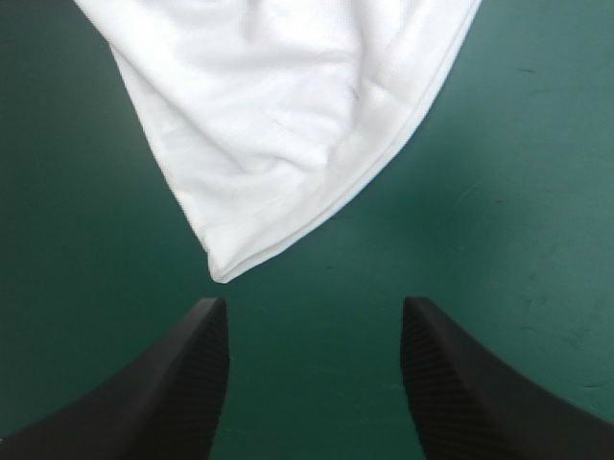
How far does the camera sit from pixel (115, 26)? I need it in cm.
Depth: 24.1 centimetres.
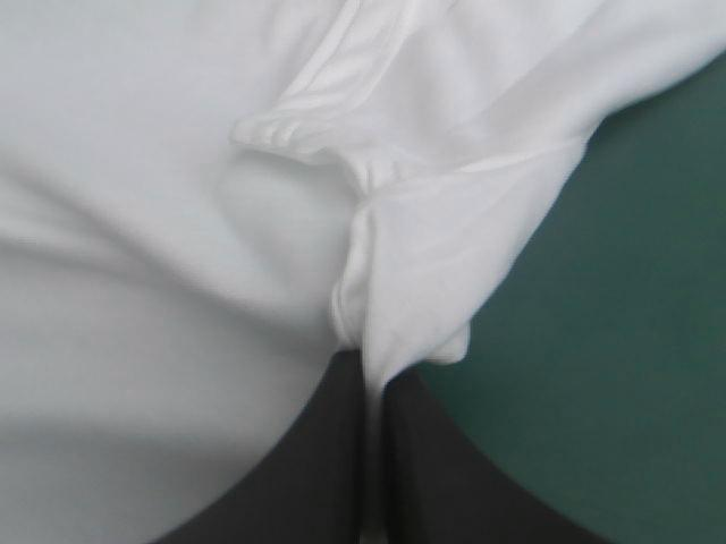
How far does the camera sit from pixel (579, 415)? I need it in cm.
Depth: 23.6 centimetres.
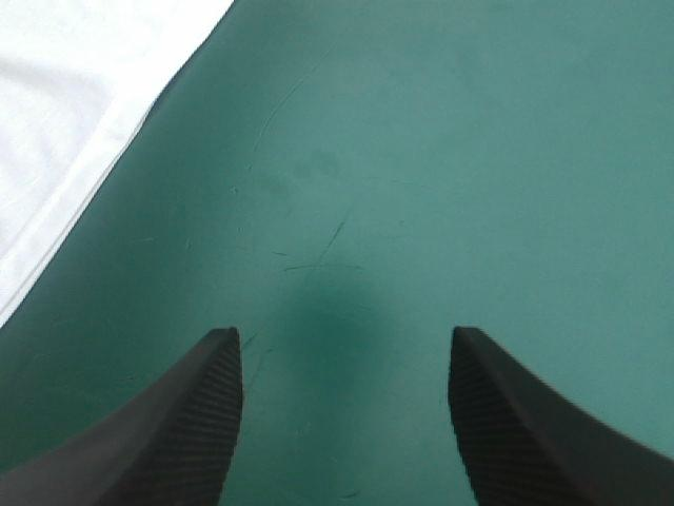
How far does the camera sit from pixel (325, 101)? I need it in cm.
Depth: 32.6 centimetres.
